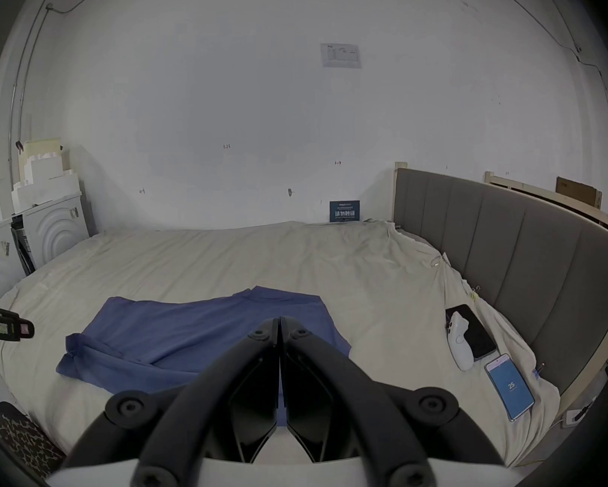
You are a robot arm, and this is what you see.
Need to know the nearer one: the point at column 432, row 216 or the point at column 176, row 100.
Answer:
the point at column 432, row 216
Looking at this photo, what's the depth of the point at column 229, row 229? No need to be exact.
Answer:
approximately 1.13 meters
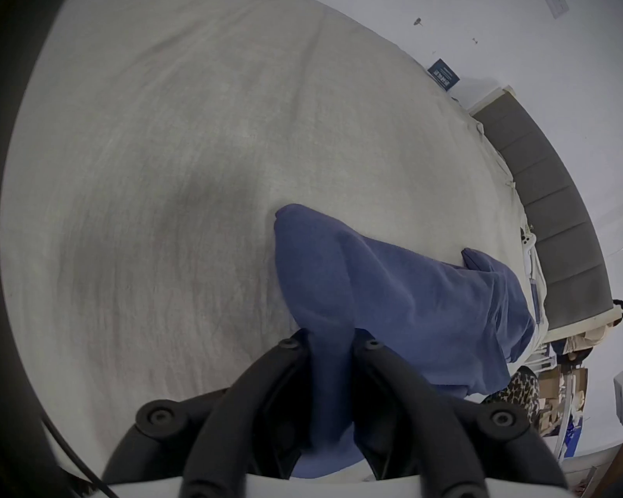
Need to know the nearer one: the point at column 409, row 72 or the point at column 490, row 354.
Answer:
the point at column 490, row 354
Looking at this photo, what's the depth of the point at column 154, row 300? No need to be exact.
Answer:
approximately 0.08 meters
